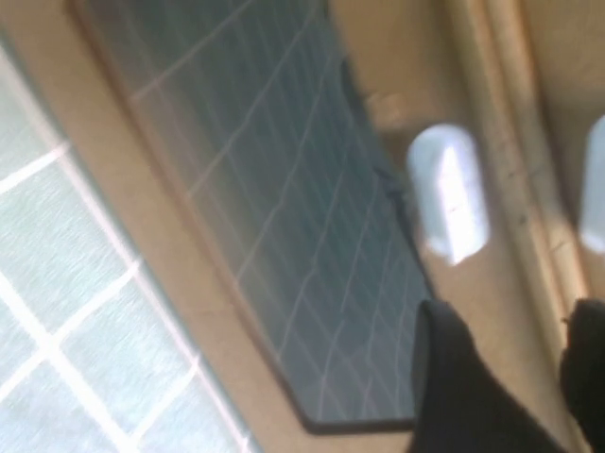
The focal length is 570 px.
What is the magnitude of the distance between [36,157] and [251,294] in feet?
0.291

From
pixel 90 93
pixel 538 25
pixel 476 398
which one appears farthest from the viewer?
pixel 90 93

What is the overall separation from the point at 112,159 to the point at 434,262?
0.112 m

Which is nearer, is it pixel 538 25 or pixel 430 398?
pixel 430 398

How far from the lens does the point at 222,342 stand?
22.7 cm

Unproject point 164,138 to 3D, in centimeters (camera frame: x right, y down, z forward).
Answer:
(-4.3, -3.1, 18.9)

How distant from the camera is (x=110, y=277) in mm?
209

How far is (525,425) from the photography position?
7.1cm

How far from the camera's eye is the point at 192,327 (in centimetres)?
22.9

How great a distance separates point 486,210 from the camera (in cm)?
15.9

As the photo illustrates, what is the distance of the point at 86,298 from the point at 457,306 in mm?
125

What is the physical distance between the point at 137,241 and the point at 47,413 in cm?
6.6

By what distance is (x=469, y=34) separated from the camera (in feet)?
0.449

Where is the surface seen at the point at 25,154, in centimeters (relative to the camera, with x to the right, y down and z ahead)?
(-8.8, -2.6, 18.9)

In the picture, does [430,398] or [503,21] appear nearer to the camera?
[430,398]

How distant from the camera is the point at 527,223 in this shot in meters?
0.155

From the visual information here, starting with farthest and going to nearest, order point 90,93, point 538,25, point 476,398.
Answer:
point 90,93
point 538,25
point 476,398

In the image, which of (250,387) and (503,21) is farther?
(250,387)

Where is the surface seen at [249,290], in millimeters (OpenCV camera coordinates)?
(-17, 22, 216)

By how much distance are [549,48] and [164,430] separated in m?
0.182

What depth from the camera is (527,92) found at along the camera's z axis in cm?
14.1

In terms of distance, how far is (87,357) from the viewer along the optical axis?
197 mm

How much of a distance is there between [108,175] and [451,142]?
0.384 feet
